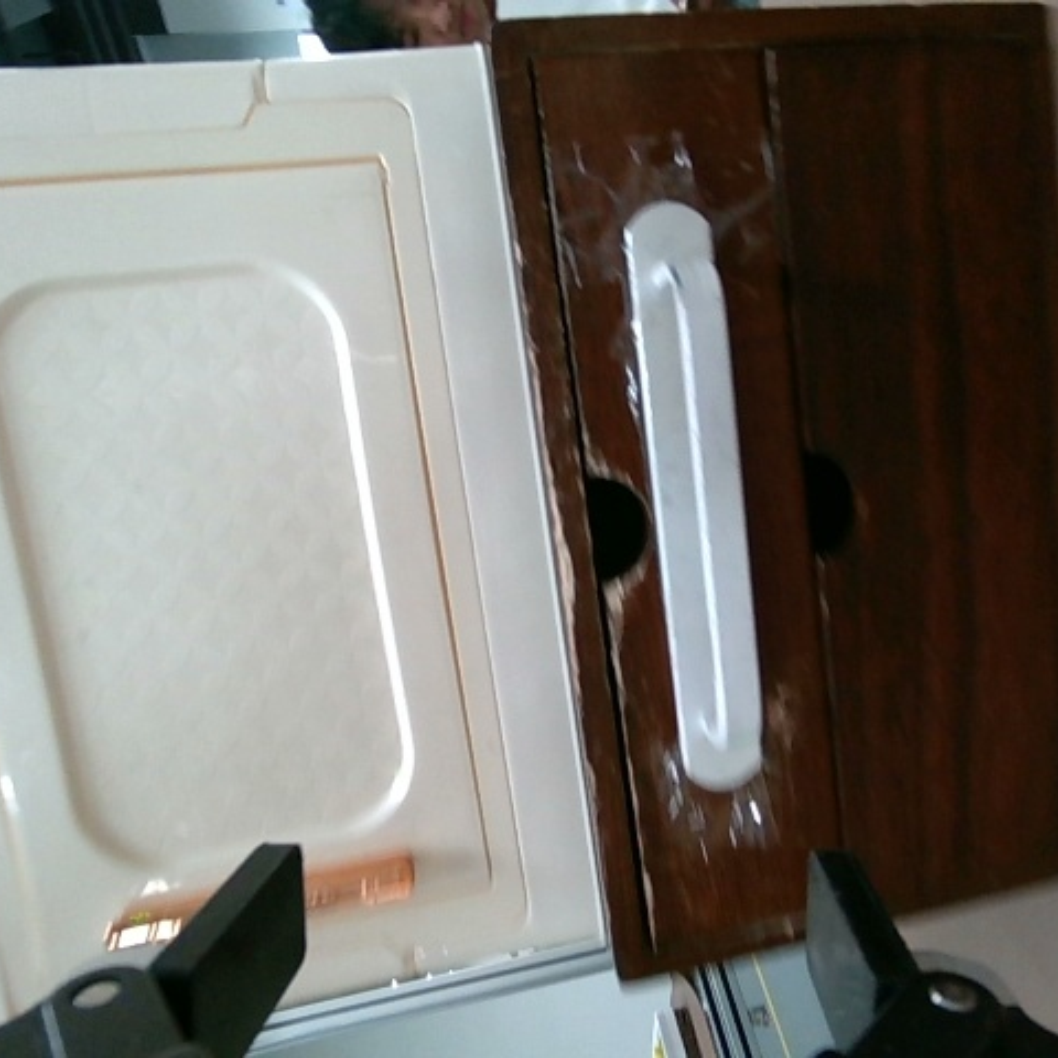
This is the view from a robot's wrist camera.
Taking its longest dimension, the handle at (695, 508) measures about eight inches.
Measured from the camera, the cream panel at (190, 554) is twelve inches away.
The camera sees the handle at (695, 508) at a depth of twelve inches.
